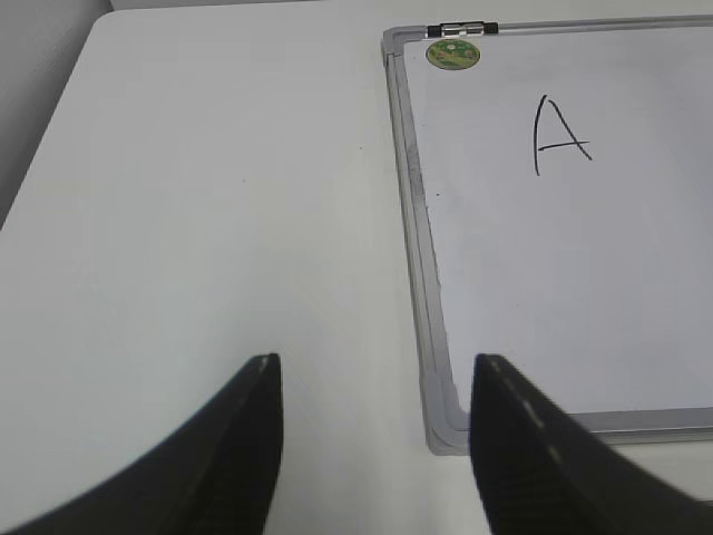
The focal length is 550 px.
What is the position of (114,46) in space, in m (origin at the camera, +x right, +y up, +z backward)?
(-0.267, 0.223, -0.609)

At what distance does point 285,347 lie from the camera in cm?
37.5

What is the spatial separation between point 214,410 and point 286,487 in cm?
25.4

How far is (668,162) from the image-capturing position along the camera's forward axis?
1.502 feet

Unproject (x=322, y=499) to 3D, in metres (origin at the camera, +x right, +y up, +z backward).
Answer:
(-0.019, -0.143, -0.315)

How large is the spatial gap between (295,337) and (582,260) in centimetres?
21.5

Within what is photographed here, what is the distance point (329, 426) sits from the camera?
1.115 feet

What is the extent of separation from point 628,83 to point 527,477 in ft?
1.74

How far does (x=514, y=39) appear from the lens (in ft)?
1.88

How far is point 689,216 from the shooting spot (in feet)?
1.39

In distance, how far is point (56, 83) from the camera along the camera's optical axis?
1.945ft

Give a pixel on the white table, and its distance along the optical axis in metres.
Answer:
(213, 223), 0.446 metres

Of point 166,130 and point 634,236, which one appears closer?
point 634,236

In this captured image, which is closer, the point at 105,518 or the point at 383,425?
the point at 105,518

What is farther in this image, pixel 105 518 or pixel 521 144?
pixel 521 144

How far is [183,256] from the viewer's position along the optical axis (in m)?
0.43

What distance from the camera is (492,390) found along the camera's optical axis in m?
0.10

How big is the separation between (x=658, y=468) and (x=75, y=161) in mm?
507
